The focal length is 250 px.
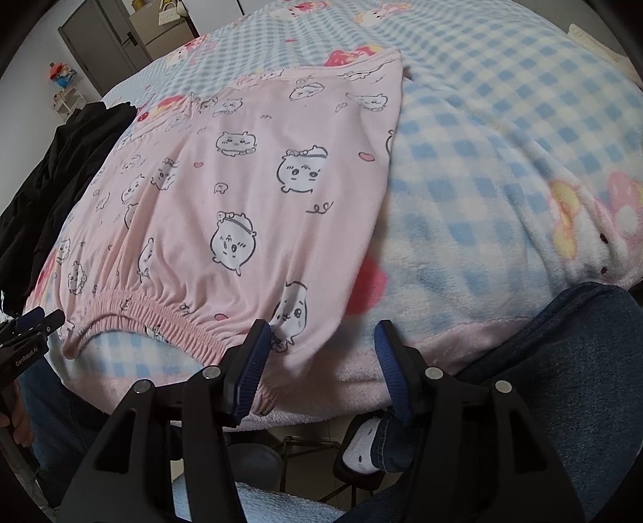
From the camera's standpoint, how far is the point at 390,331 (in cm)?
10.3

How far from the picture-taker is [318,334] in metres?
0.11

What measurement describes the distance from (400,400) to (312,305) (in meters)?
0.06

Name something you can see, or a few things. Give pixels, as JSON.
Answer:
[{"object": "grey door", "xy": [105, 48]}, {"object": "black garment", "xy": [60, 168]}, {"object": "blue checked fleece blanket", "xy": [502, 141]}]

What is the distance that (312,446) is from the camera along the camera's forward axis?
0.48 meters

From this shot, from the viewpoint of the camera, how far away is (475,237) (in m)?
0.12

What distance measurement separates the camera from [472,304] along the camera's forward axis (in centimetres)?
11.1

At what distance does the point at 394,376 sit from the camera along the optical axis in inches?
3.28

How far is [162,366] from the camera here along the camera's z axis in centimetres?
13.2

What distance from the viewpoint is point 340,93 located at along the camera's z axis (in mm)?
191

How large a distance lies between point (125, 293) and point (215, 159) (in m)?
0.13

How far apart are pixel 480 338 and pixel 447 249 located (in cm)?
5.2

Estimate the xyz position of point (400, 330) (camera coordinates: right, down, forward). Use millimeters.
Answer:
(39, 32, 115)

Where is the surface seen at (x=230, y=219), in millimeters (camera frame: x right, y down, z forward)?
(-58, -30, 151)

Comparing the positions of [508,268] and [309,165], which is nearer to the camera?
[508,268]

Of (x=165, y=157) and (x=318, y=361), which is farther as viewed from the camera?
(x=165, y=157)

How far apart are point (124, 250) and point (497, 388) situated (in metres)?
0.24
